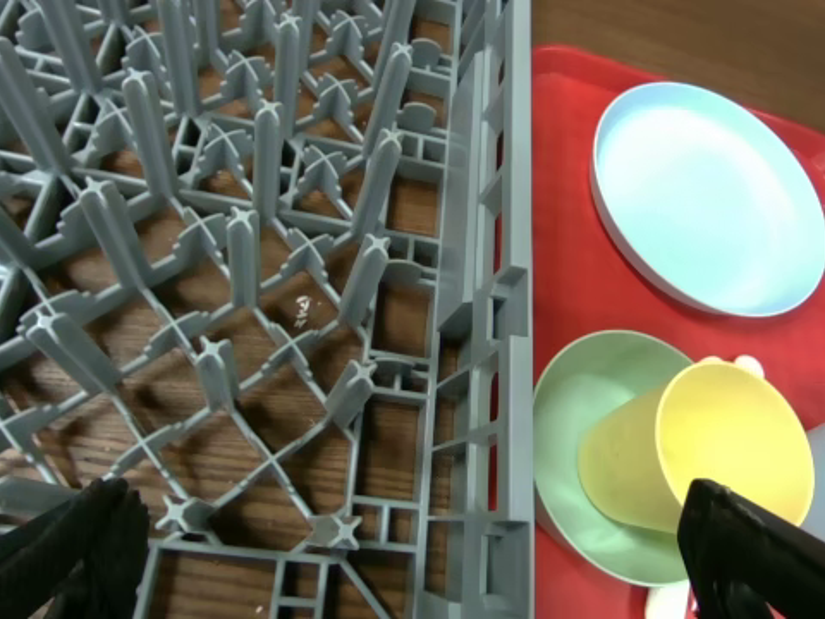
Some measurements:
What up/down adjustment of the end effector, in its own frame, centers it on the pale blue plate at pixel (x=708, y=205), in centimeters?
3.5 cm down
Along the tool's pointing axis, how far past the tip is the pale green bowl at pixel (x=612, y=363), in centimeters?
19.2 cm
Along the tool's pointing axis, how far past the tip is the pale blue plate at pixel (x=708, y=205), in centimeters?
32.0 cm
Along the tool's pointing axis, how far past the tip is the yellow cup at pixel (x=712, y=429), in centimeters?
12.7 cm
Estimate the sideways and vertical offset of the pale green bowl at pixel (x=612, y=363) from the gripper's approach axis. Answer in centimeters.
11.0 cm right, 8.8 cm down
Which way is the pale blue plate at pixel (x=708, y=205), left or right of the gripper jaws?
right
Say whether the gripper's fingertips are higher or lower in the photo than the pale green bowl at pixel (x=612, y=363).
lower
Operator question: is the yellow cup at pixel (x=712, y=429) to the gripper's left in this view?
no
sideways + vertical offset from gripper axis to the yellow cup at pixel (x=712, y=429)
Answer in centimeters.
13.3 cm right, 8.2 cm down
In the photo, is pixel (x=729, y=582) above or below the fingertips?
below
